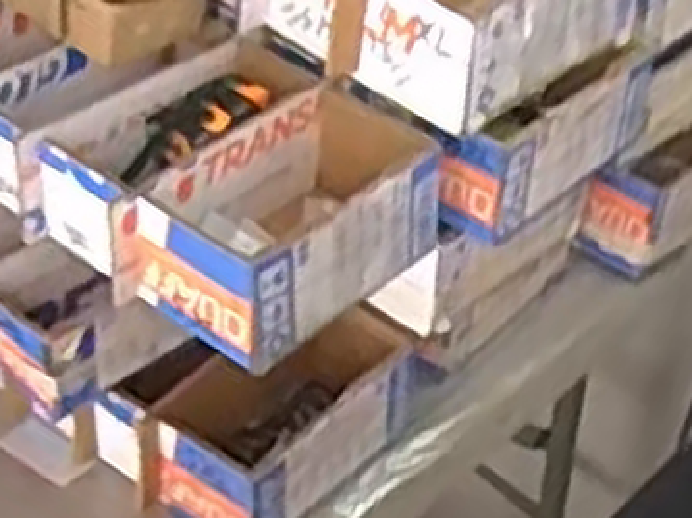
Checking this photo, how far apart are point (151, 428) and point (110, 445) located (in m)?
0.067

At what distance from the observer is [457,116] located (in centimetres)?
85.8

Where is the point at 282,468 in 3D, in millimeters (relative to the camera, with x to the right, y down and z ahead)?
(-37, 125, 900)

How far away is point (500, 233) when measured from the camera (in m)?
0.908

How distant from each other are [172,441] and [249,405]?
89 millimetres

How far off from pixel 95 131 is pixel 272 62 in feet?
0.407

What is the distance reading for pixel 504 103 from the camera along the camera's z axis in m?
0.862

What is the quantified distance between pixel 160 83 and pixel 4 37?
122mm

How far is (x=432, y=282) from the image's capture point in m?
0.943

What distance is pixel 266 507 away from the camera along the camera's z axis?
35.53 inches

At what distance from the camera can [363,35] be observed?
2.841 ft

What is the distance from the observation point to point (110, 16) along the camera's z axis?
0.881 m

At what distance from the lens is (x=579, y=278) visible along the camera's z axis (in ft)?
3.725

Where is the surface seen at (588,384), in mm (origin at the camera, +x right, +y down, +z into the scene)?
(224, 115, 1387)

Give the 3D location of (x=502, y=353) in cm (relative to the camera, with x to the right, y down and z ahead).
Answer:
(11.3, 6.8, 109.1)

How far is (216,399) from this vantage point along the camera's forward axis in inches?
38.46

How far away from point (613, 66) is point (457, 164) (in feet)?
0.424
